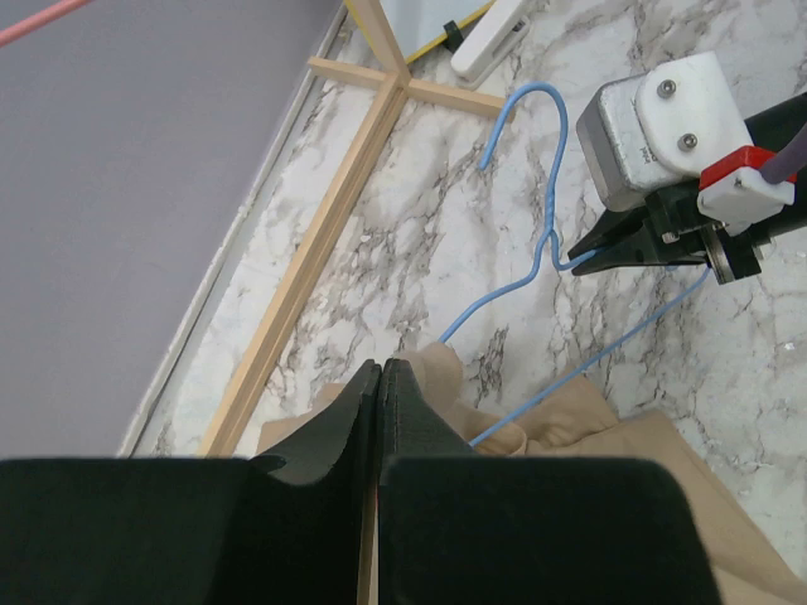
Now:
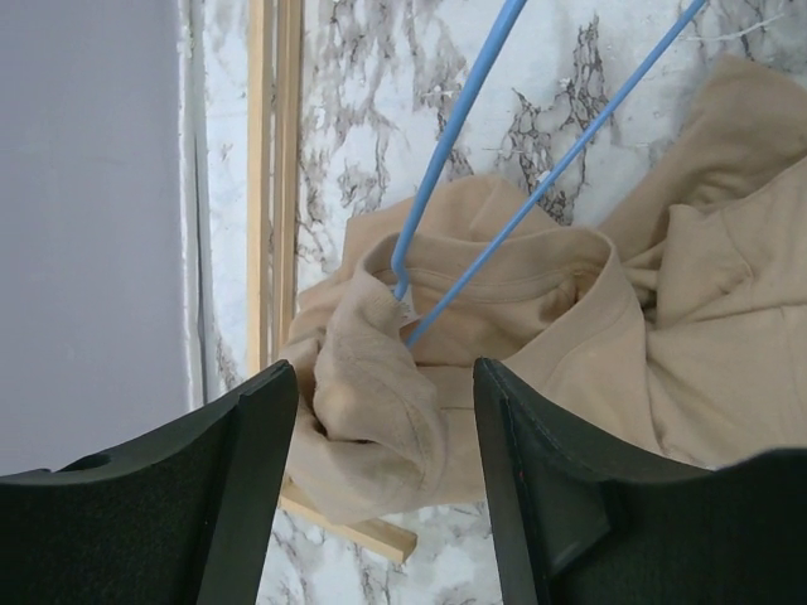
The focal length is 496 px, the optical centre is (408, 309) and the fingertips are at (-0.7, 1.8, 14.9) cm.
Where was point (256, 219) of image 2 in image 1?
[254, 350]
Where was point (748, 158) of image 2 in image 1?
[573, 425]
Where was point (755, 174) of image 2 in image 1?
[576, 434]
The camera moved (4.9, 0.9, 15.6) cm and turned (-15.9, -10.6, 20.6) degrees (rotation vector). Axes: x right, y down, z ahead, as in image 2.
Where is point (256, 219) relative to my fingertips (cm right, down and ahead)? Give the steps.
Same point in image 1: (254, 350)
Lens distortion: small
With the camera's turn undone = (254, 350) rotated by (15.9, 10.6, -20.6) degrees = (348, 249)
Parallax in x = 348 - 256 = 92 px
Pixels from centre = 348 - 408 = -60 px
Depth = (focal length * move right - pixels from centre * move ahead) / parallax = (496 * 4.9 - (-60) * 15.6) / 92 = (2430.4 - (-936)) / 92 = 3366.4 / 92 = 36.6 cm
Right of the camera = (x - centre x) * depth / focal length = (256 - 408) * 36.6 / 496 = -11.2 cm
Down from the camera = (y - centre y) * depth / focal length = (219 - 309) * 36.6 / 496 = -6.6 cm
Offset = (right, down, depth) - fingertips = (-11.2, -6.6, 36.6) - (-0.7, 1.8, 14.9) = (-10.5, -8.4, 21.7) cm
Between the fingers? no
